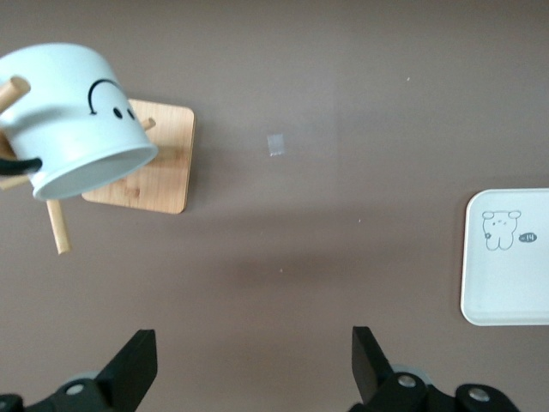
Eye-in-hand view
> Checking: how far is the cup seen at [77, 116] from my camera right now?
226 millimetres
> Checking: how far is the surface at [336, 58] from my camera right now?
483 millimetres
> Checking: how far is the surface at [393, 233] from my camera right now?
519 millimetres
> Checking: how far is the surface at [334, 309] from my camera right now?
538 millimetres
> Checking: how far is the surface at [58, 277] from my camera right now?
538 millimetres
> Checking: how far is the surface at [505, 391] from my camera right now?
554 millimetres
